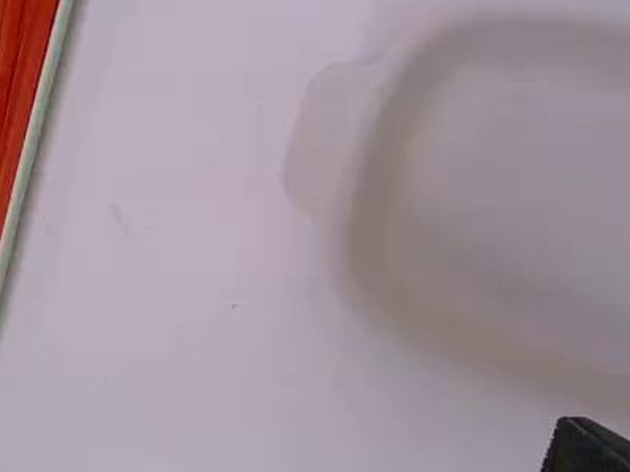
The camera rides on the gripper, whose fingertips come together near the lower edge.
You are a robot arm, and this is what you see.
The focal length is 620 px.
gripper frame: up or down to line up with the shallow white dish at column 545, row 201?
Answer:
down
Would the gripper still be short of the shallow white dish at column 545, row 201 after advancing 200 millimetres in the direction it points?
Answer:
no
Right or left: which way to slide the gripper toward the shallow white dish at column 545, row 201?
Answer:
right
